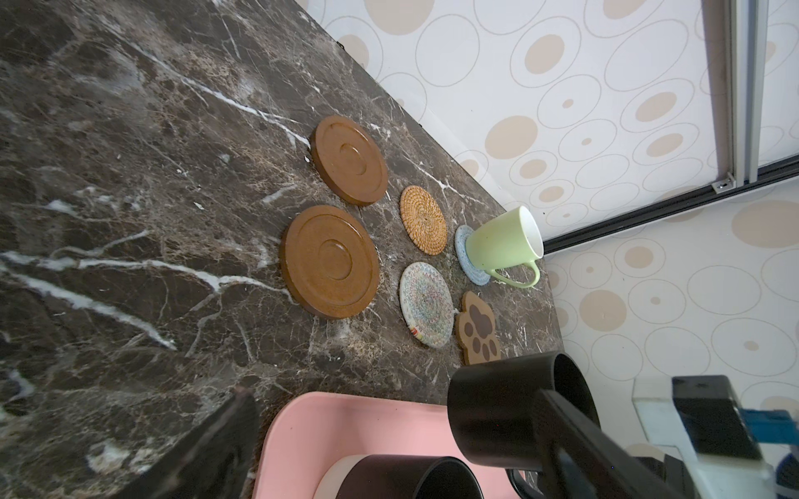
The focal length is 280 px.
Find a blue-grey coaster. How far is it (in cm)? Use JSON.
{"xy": [460, 241], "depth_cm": 48.0}
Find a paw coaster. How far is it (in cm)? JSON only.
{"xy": [477, 331], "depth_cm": 43.4}
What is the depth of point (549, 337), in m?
0.661
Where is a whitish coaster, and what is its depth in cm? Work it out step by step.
Location: (425, 305)
Opposite edges: (411, 264), (443, 346)
Size in the image = sqrt((443 - 411)^2 + (346 - 264)^2) = 88 px
Real size: about 10.8 cm
Depth = focal length * real size / size in the image = 280 * 10.8 / 88 = 34.4 cm
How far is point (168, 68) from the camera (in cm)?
23.0
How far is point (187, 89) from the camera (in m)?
0.236
